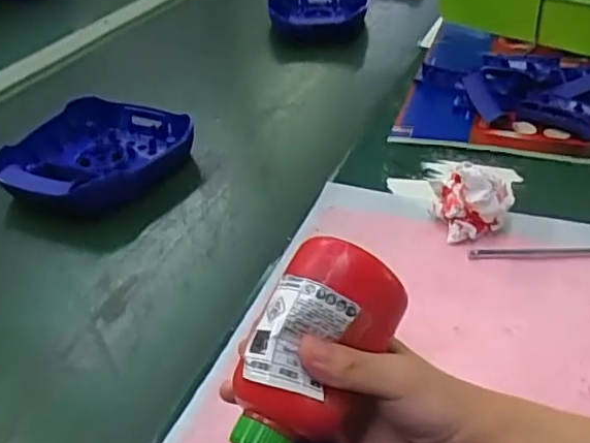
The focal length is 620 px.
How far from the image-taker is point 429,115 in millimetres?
736

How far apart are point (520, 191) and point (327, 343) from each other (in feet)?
1.200

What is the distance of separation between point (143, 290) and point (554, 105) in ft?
1.642

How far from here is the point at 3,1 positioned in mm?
1339

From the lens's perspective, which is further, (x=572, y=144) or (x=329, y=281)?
(x=572, y=144)

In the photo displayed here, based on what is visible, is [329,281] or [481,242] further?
[481,242]

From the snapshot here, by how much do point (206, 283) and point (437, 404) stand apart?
0.841 feet

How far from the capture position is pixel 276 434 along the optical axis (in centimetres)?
29.8

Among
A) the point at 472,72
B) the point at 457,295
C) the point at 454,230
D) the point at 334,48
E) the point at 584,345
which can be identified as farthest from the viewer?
the point at 334,48

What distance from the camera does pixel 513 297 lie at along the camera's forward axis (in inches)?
18.78

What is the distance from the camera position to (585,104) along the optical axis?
2.314ft

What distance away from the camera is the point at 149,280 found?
1.752ft

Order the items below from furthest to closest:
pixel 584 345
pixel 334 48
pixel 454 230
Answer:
pixel 334 48, pixel 454 230, pixel 584 345

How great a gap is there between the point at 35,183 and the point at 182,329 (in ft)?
0.752

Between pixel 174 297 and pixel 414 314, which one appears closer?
pixel 414 314

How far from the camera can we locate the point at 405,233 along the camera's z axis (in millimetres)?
548

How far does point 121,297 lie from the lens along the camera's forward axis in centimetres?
52.7

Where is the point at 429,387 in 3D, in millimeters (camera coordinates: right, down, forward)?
(70, 86, 318)

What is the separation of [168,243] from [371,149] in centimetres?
24.0

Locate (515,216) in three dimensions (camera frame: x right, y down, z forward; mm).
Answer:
(199, -5, 552)

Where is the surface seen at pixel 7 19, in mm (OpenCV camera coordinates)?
(-623, -440, 1383)

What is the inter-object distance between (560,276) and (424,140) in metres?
0.238

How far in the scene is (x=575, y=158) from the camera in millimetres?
637
